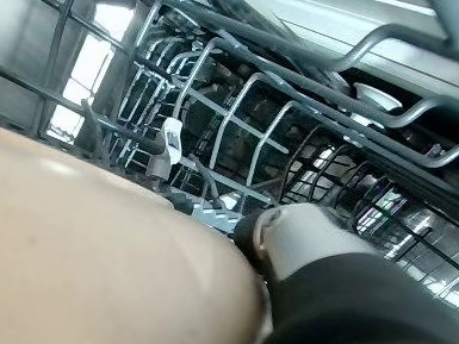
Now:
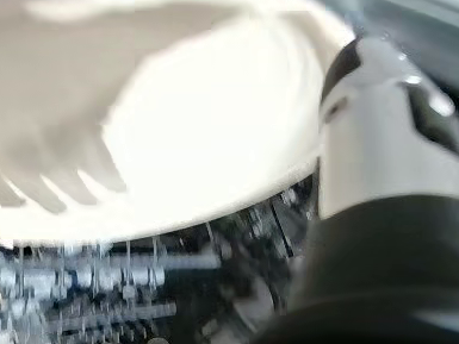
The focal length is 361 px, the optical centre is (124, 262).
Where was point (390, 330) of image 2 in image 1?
on the gripper
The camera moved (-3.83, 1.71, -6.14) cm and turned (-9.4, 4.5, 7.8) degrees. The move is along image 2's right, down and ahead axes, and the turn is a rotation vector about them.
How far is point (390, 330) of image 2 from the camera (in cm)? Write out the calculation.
In image 1: it moves with the camera, so can't triangulate
Estimated depth ≈ 4.8 cm
